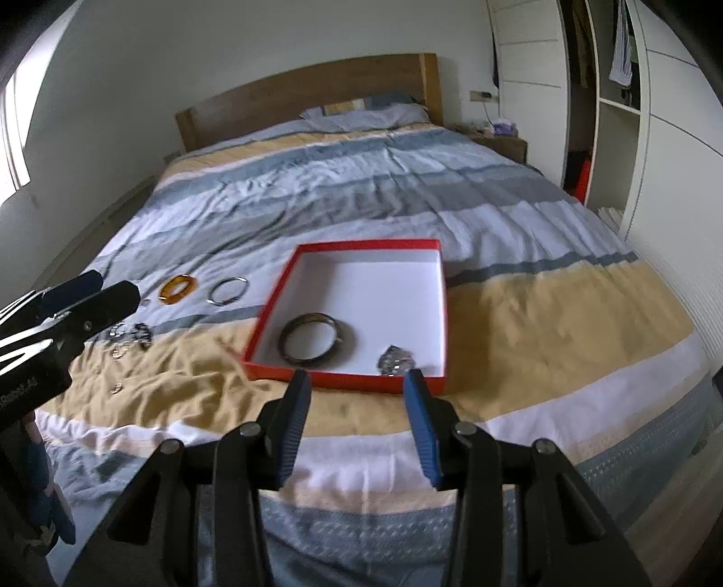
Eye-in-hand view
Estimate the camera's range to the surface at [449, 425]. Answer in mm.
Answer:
Estimated at 79 millimetres.
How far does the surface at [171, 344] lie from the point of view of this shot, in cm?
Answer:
It's roughly 34.0 centimetres from the lens.
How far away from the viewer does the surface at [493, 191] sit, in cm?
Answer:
Approximately 52.1 centimetres.
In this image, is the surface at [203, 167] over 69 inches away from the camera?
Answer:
no
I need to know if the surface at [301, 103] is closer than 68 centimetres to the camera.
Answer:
no
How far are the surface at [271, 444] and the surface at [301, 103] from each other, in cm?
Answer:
It's about 194.9 centimetres.
